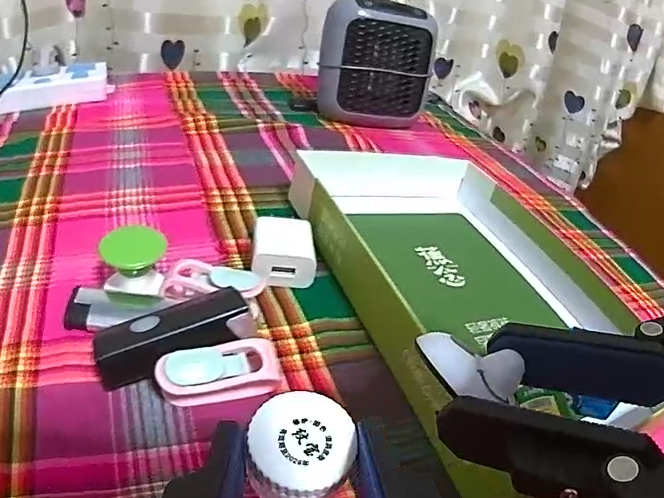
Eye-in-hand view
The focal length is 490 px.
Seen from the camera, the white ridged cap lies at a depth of 112mm.
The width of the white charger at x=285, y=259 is 32mm.
